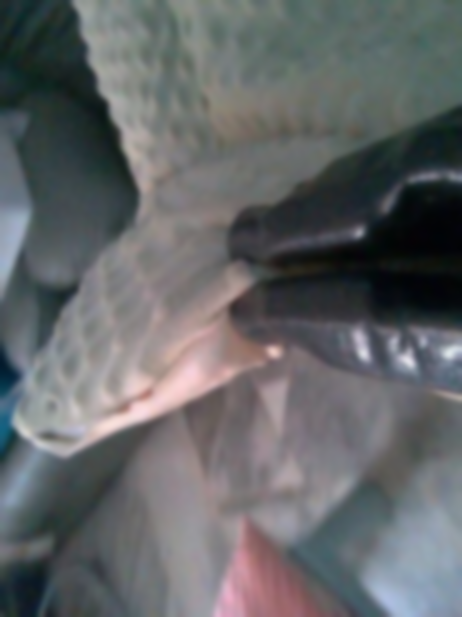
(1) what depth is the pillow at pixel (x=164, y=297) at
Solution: 110 mm.
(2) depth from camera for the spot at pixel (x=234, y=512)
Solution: 964 mm.
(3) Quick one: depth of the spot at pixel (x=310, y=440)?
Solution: 866 mm.
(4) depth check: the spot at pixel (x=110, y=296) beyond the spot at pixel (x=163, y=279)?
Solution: Yes.
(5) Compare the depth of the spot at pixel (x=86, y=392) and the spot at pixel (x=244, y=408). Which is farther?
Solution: The spot at pixel (x=244, y=408).
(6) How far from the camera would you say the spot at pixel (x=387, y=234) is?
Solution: 59 mm.
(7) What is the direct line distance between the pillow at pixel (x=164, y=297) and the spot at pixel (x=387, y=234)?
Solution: 67 mm.
